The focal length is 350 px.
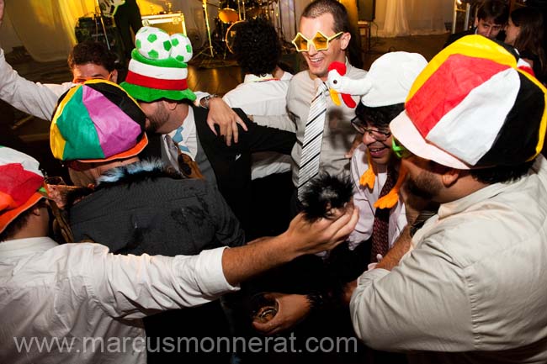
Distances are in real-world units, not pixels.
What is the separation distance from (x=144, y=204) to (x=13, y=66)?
11.7 m

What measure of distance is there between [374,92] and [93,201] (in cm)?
138

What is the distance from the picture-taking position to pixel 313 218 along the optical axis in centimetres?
104

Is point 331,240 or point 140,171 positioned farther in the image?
point 140,171

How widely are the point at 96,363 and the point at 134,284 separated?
412 millimetres

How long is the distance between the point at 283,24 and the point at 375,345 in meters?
11.6

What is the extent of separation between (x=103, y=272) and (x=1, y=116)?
5902mm

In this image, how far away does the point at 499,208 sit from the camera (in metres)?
1.04

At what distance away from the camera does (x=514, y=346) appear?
1053mm

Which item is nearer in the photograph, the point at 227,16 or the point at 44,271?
the point at 44,271

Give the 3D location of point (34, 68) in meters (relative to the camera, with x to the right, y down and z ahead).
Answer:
(-7.20, -3.42, 10.59)

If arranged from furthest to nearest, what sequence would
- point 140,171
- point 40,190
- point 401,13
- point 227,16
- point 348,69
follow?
point 401,13, point 227,16, point 348,69, point 140,171, point 40,190

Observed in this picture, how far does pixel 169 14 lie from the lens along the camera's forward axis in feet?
34.1

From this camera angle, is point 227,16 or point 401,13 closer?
point 227,16

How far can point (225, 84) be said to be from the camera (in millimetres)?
8320

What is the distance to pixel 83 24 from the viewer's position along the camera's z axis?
29.6 feet

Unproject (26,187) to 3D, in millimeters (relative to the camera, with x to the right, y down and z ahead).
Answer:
(-857, 18, 1221)

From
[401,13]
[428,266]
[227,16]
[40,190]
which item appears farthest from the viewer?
[401,13]

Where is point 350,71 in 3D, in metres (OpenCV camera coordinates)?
(0.55, -0.79, 2.50)

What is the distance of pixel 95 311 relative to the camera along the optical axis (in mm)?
1222

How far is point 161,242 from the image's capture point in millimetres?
1479

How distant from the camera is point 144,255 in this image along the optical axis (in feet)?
4.15

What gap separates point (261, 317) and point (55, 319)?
907 millimetres
